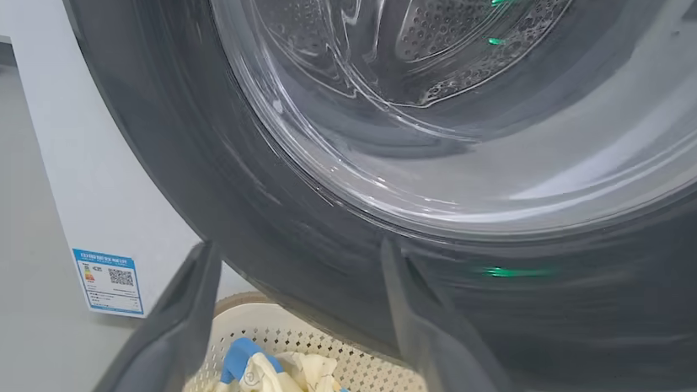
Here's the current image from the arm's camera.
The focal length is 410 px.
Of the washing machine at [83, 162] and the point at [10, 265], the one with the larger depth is the point at [10, 265].
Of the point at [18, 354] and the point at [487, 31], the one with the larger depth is the point at [18, 354].
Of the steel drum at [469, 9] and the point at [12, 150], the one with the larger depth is the point at [12, 150].
